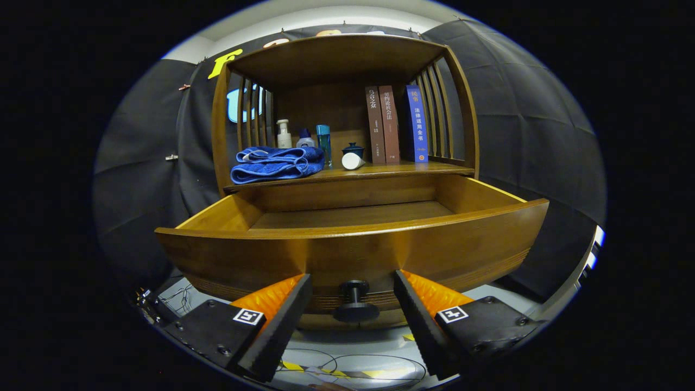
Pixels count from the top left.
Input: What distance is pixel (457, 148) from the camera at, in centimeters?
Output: Approximately 80.8 centimeters
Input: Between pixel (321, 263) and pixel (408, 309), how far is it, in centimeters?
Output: Approximately 7.6 centimeters
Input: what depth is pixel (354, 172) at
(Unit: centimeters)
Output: Approximately 32.2 centimeters
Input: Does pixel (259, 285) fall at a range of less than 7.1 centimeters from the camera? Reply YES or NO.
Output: NO
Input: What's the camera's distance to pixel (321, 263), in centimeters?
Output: Approximately 12.9 centimeters
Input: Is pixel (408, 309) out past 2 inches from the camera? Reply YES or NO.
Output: YES
